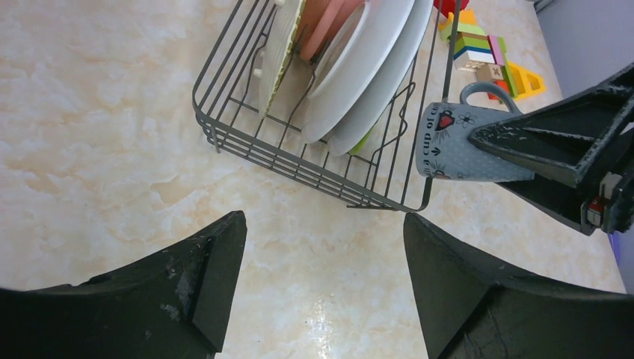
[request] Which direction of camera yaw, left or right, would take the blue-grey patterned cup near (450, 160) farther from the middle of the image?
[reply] left
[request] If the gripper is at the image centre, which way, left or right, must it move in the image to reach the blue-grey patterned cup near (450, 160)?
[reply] right
